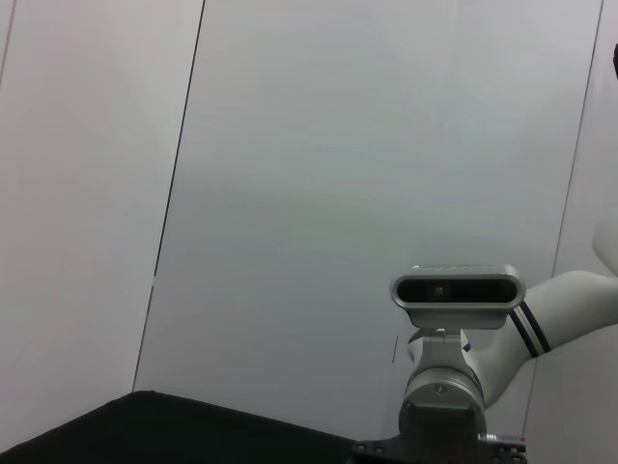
Prompt: the depth at the spot at 483,126?
A. 1375 millimeters
B. 889 millimeters
Response: B

Prompt: Quick one: depth of the spot at 162,147?
A. 1695 millimeters
B. 3340 millimeters
C. 6583 millimeters
D. 860 millimeters
Response: D

Prompt: Where along the depth axis is the spot at 550,37, counting from the camera?
A. 889 millimeters
B. 633 millimeters
Response: A

